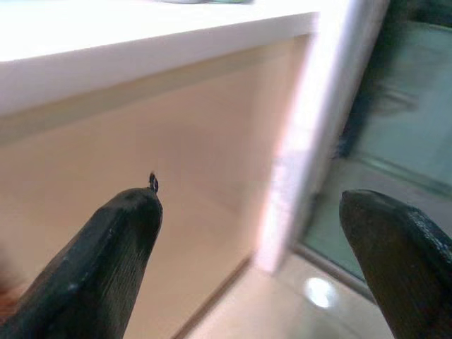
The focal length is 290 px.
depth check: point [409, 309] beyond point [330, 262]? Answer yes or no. No.
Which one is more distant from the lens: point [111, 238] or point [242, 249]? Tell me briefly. It's point [242, 249].
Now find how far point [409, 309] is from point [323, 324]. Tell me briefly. Estimated: 0.895 metres.
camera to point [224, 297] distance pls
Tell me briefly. I'd say 0.856 metres.
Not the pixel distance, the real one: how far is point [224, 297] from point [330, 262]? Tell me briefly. 0.367 metres or so.
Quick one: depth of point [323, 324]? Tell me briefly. Depth: 0.826 metres.
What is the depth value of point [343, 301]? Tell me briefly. It's roughly 0.870 metres from the lens.
